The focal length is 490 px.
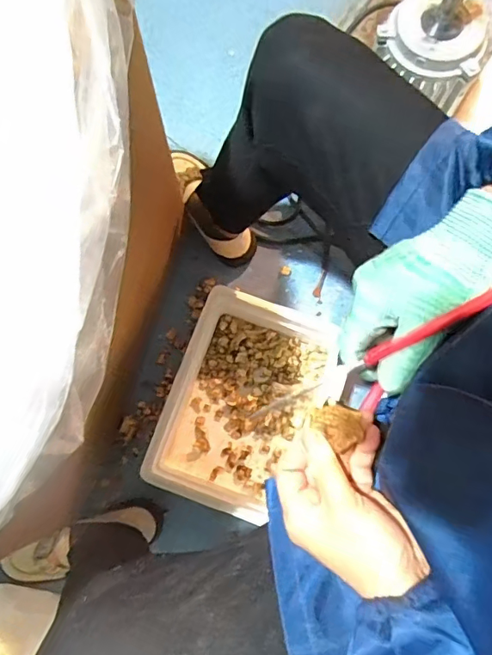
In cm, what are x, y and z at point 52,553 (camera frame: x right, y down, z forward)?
(-26.4, 30.8, 66.9)

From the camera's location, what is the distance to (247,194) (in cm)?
58.5

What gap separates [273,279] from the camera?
826 mm

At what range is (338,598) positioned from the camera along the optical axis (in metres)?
0.340

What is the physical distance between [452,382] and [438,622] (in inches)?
5.18

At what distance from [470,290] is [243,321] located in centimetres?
51.3

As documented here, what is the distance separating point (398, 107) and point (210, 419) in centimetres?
51.9

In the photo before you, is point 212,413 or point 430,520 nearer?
point 430,520

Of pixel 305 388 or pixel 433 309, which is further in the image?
pixel 305 388

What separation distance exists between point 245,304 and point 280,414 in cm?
18.7

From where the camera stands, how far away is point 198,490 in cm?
66.1

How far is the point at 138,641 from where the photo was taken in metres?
0.314

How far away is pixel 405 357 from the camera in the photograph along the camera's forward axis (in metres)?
0.310

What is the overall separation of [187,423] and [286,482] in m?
0.457

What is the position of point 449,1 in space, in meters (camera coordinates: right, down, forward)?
(0.250, -0.402, 0.603)

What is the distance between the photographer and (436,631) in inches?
10.18

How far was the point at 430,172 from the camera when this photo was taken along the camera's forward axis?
1.280 feet

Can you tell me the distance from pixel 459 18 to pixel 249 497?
2.343ft

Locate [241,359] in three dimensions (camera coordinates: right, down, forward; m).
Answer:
(-0.007, 0.051, 0.774)

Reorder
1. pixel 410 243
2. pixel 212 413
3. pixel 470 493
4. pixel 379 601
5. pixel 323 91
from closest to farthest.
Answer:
pixel 470 493 → pixel 379 601 → pixel 410 243 → pixel 323 91 → pixel 212 413

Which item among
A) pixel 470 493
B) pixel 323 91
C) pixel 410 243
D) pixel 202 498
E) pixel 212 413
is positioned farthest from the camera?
pixel 212 413

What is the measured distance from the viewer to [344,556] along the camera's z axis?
304mm

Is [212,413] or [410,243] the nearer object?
[410,243]
